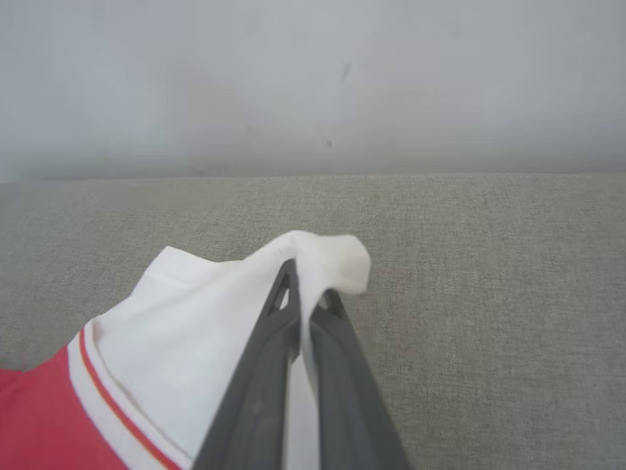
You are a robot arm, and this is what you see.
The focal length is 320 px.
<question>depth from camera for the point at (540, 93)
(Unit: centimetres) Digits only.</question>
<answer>27</answer>
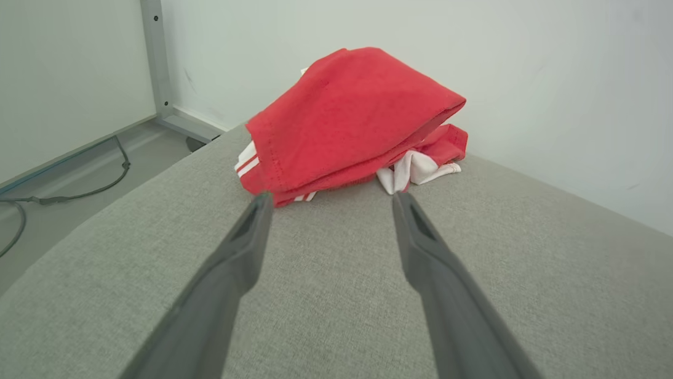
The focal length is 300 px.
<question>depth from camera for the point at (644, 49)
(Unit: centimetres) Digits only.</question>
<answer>43</answer>
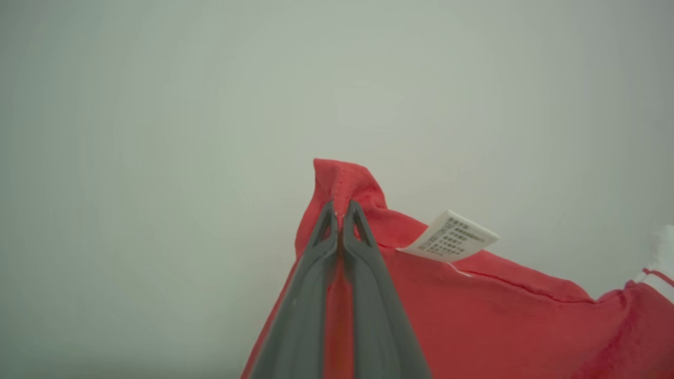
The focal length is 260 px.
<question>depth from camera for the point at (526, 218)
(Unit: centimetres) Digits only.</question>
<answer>37</answer>
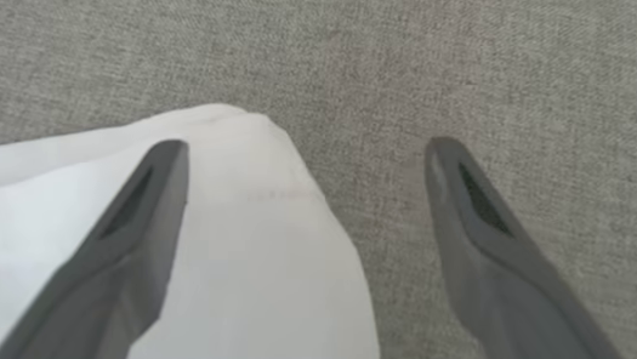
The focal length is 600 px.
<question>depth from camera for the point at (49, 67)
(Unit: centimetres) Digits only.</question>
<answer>14</answer>
